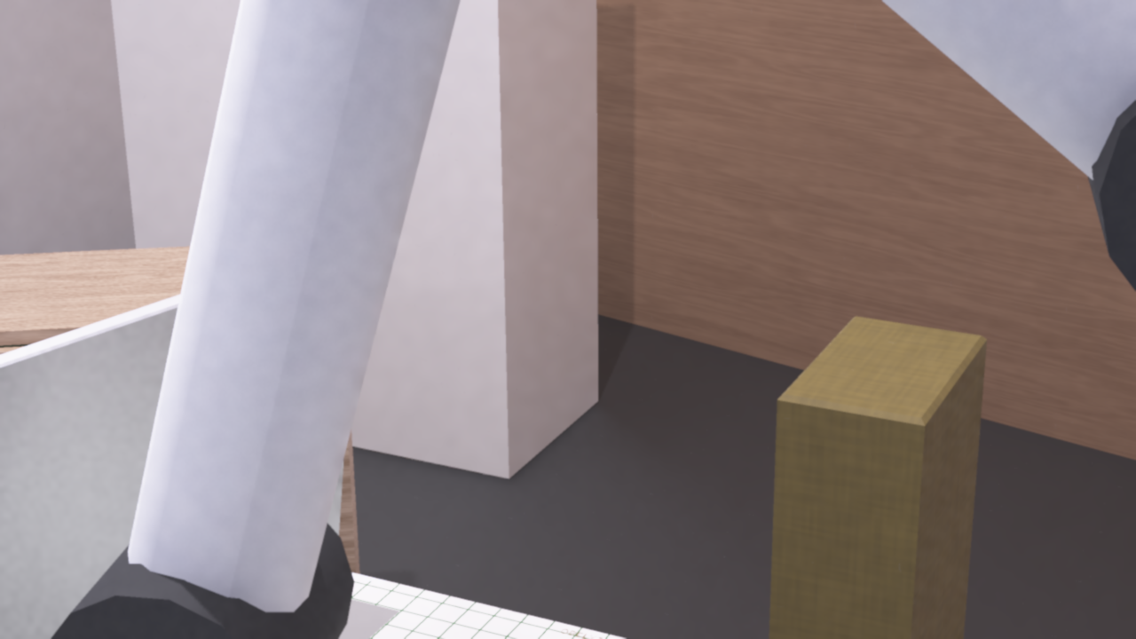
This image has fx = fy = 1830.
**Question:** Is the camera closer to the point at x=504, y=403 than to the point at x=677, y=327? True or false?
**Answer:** True.

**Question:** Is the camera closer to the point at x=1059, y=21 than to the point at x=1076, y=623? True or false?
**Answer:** True.

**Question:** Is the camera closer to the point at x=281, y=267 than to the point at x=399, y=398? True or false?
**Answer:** True.

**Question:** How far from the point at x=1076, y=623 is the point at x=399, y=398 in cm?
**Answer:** 108cm.

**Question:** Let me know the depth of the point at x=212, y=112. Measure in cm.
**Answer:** 287cm.

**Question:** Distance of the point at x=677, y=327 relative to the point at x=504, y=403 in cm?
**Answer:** 68cm.

